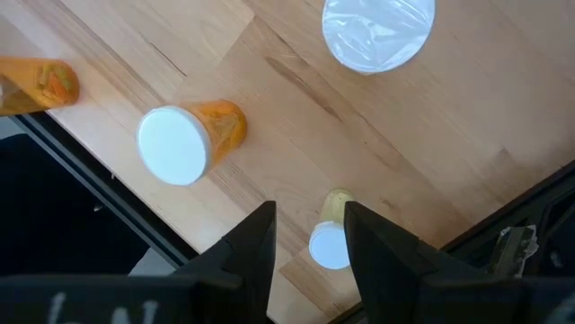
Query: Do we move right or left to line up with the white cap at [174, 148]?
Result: Left
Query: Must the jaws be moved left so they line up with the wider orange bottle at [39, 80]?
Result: Yes
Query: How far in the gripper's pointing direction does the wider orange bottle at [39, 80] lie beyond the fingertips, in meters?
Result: 0.120 meters
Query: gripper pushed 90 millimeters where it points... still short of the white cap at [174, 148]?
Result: No
